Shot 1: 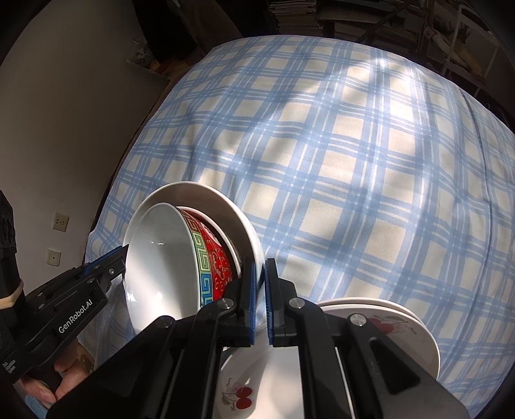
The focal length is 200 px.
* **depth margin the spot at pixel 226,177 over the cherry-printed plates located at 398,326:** 8.8 cm
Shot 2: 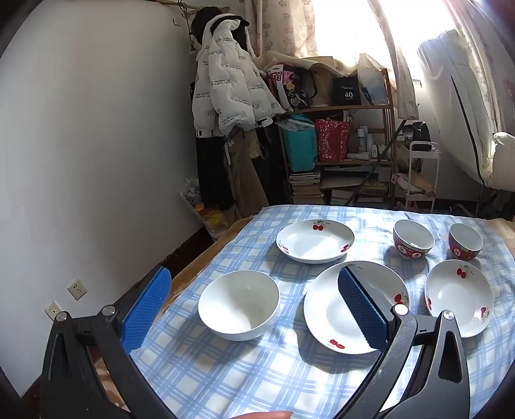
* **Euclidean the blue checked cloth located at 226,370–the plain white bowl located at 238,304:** 13.6 cm
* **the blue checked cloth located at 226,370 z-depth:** 22.2 cm
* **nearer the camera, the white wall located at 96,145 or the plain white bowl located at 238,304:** The plain white bowl
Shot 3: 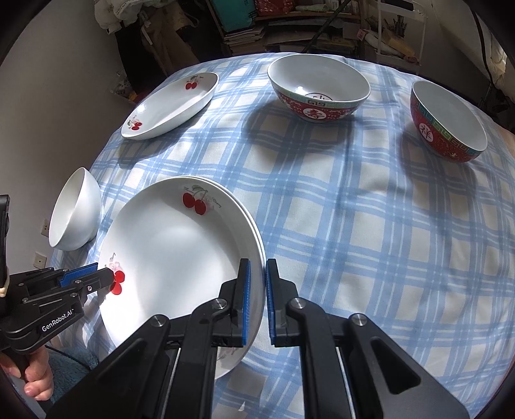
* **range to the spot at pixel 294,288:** 9.3 cm
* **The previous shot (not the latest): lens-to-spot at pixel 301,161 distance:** 109.7 cm
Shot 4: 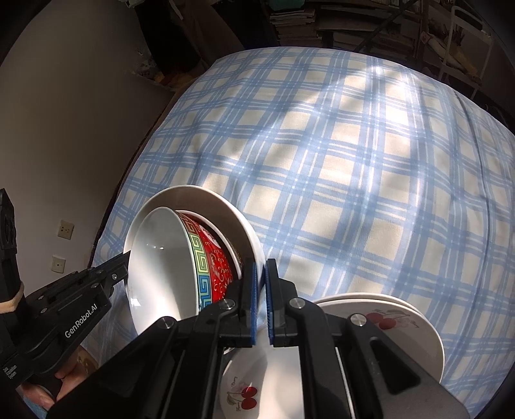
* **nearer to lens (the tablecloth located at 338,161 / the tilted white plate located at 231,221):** The tilted white plate
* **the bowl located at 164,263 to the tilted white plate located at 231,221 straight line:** 7.4 cm
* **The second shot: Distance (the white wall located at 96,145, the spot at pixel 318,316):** 111.3 cm
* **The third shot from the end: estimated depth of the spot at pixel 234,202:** 121.8 cm
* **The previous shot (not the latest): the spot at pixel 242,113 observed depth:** 22.4 cm
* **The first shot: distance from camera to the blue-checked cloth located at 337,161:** 16.0 cm
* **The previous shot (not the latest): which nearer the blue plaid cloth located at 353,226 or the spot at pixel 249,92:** The blue plaid cloth located at 353,226
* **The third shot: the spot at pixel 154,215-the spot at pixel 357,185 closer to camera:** The spot at pixel 357,185
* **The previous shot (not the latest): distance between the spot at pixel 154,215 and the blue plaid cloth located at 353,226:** 18.6 cm
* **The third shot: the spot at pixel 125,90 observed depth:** 74.2 cm
